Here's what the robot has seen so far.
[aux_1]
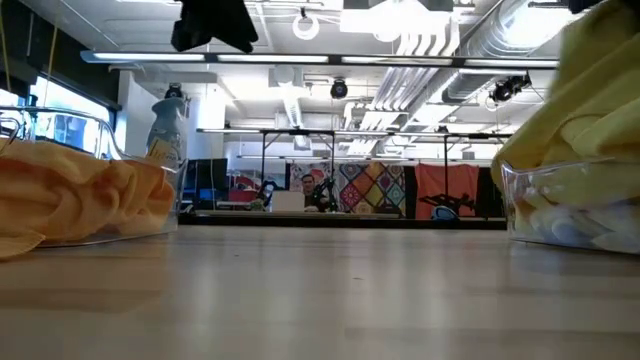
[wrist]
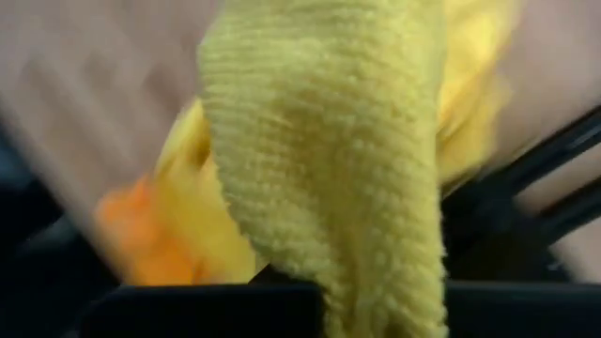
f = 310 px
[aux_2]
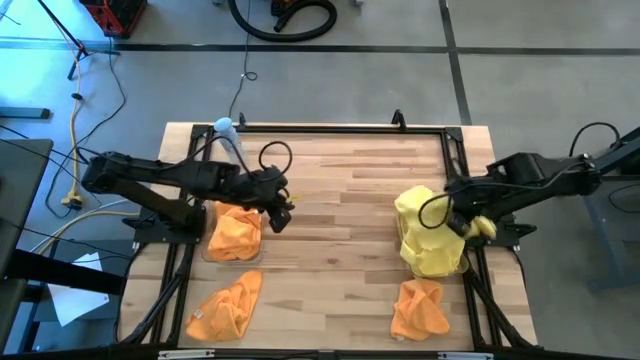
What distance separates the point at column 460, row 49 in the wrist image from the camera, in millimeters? 249 millimetres.
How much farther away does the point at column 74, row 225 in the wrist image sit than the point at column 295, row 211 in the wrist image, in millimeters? 323 millimetres.
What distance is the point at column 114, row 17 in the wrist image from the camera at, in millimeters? 340 millimetres.
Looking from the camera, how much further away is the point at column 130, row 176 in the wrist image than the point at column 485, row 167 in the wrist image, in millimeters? 84 millimetres.
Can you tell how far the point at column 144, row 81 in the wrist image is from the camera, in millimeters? 345 millimetres.
